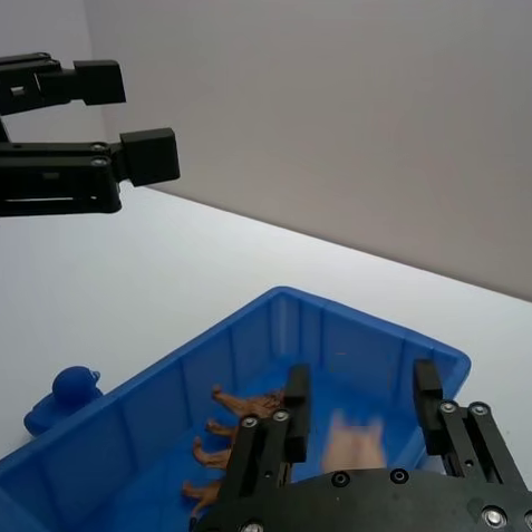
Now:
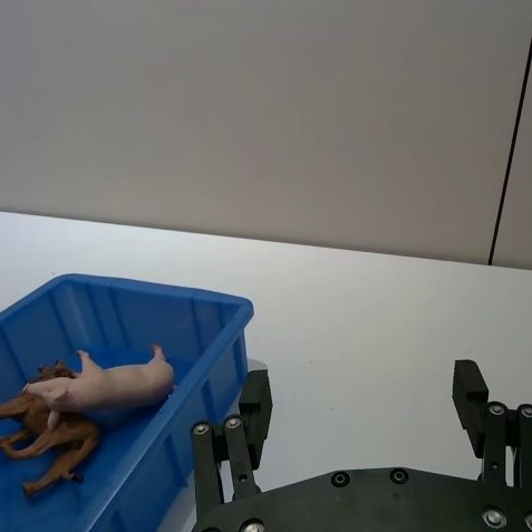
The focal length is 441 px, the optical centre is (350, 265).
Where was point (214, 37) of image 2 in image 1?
[448, 69]
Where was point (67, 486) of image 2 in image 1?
hidden
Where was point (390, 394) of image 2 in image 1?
out of view
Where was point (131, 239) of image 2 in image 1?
[319, 252]
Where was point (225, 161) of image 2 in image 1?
[427, 192]
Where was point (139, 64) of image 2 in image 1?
[366, 89]
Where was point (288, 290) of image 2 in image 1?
[477, 340]
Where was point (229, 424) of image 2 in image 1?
on the gripper
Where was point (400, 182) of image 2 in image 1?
out of view
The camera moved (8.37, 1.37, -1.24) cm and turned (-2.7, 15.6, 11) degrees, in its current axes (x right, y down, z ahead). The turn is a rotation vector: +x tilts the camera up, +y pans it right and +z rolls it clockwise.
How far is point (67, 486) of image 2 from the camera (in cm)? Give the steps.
Match in image 1: hidden, so can't triangulate
Estimated depth ≈ 28.0 cm
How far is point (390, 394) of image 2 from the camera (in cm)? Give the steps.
Match in image 1: out of view, so can't triangulate
Estimated depth ≈ 36.2 cm
